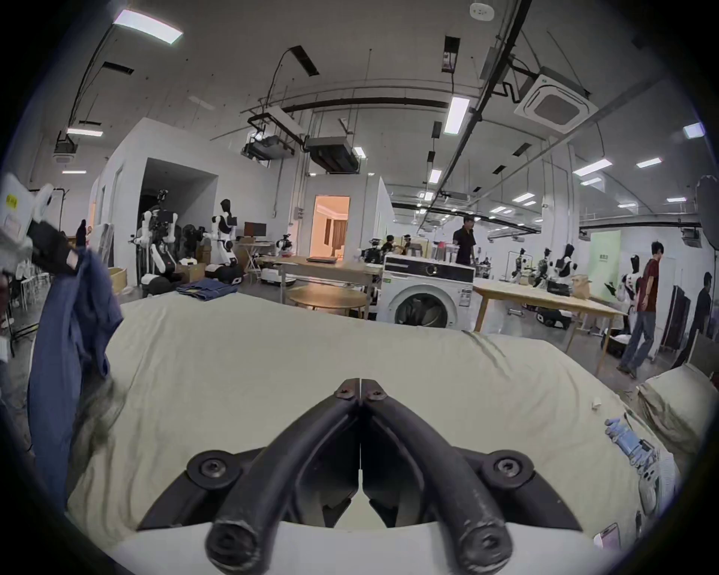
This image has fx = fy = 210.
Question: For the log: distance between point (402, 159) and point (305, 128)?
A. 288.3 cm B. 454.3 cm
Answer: B.

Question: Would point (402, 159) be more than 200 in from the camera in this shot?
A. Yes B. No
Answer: A.

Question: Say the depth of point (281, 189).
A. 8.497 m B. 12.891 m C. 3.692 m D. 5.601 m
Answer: D.

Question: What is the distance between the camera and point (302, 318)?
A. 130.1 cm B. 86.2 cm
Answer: B.

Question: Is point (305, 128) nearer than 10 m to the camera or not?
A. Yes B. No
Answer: A.

